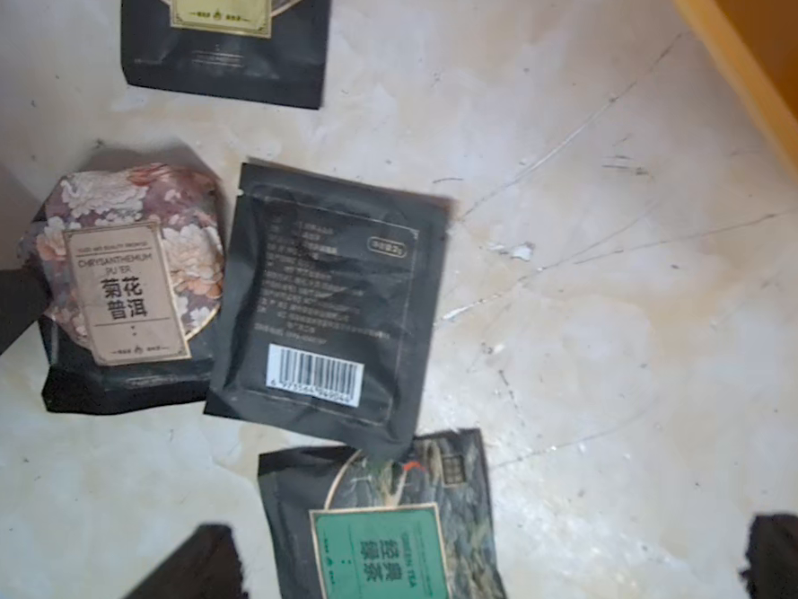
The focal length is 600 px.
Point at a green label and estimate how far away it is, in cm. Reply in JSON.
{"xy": [381, 550], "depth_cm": 23.0}
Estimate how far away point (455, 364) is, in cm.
22.0
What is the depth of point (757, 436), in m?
0.205
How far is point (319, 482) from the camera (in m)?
0.232
